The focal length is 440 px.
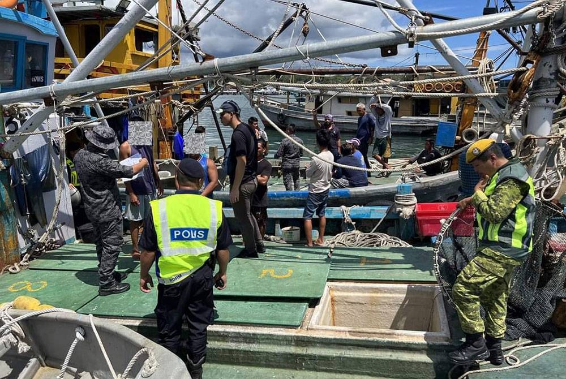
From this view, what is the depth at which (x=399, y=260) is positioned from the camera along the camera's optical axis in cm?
536

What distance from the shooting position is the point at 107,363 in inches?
127

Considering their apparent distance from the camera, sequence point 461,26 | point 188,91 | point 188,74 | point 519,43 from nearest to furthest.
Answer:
1. point 461,26
2. point 188,74
3. point 519,43
4. point 188,91

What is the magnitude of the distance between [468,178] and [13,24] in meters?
6.16

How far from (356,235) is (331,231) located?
91cm

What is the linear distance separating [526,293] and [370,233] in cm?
286

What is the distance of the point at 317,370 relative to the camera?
12.3 ft

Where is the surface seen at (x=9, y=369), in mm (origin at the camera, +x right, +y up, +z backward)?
(-2403, -1586, -3855)

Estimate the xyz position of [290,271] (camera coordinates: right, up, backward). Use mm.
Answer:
(88, -945, -5027)

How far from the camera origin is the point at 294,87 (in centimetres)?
434

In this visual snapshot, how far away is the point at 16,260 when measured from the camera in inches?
225

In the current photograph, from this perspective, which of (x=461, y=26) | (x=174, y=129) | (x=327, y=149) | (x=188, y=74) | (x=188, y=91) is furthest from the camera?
(x=188, y=91)

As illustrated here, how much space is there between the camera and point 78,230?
7160 mm

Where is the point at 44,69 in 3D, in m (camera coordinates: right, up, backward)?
(-3.61, 1.81, -6.62)

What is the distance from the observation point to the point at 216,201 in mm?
3277

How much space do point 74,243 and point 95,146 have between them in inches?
118

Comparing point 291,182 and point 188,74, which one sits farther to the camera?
point 291,182

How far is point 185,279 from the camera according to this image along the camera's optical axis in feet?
10.5

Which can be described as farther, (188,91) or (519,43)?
(188,91)

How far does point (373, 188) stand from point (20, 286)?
5.22 metres

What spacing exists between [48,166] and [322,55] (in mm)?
4608

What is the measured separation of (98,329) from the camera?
3291 millimetres

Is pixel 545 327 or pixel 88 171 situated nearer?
pixel 545 327
